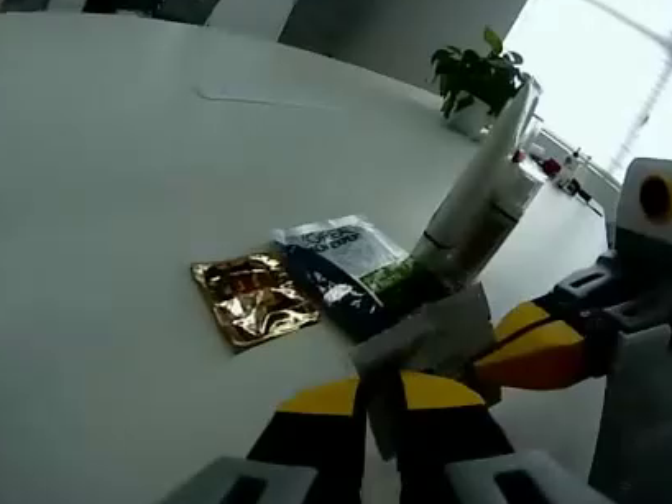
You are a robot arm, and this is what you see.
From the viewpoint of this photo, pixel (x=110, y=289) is 16.3 cm away.
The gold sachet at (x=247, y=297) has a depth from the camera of 20.1 cm.
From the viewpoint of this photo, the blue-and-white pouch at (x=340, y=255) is 26.3 cm away.
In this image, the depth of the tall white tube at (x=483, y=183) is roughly 24.0 cm.
